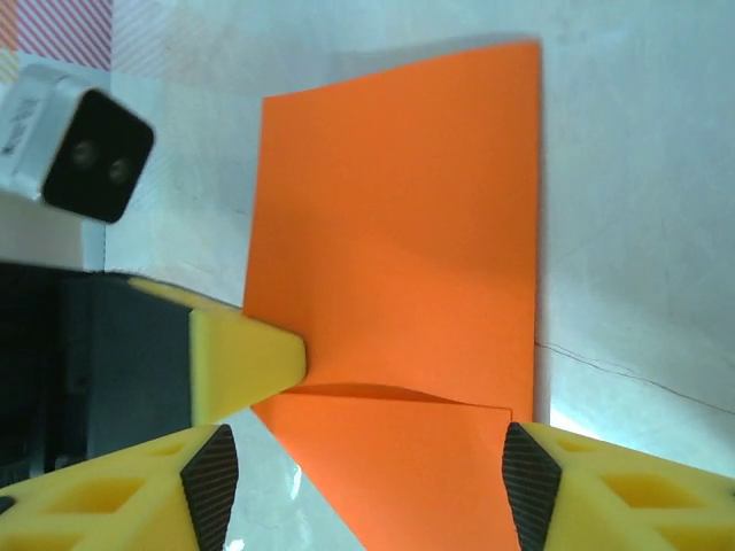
How far must I translate sideways so my jaws align with the orange sheet at (394, 241) in cm? Tell me briefly.

0.9 cm to the right.

wrist camera vertical offset from the tool axis to the orange sheet at (394, 241)
Answer in cm. Tell me briefly.

Target offset 1.9 cm up.

